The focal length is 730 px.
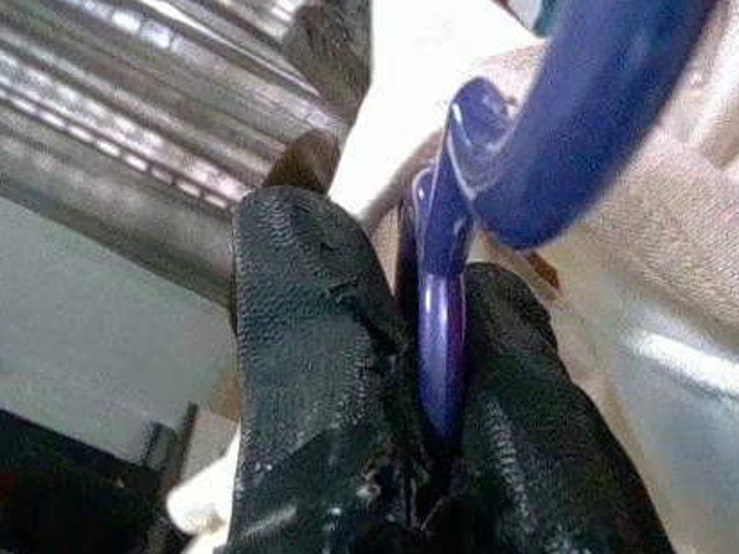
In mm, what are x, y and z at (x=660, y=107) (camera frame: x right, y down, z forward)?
(24, -14, 58)

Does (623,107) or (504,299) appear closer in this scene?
(623,107)

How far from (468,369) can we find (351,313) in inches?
0.49

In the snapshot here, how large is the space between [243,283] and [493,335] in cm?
2.7

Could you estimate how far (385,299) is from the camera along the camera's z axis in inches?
2.81

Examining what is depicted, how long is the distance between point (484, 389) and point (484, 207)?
0.018 meters

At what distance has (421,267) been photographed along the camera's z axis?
7.4 cm

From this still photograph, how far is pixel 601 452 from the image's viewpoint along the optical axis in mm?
64

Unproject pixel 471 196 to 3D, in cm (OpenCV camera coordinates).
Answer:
(0.8, -0.7, 6.0)

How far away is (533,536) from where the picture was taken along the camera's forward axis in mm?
57

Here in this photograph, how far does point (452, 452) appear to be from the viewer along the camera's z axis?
0.066 meters

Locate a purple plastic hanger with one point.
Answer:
(597, 29)

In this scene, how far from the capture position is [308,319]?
6.8 centimetres

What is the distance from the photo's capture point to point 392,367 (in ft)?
0.207

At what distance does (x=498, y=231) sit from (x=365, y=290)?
0.65 inches

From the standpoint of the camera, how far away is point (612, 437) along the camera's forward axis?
68mm
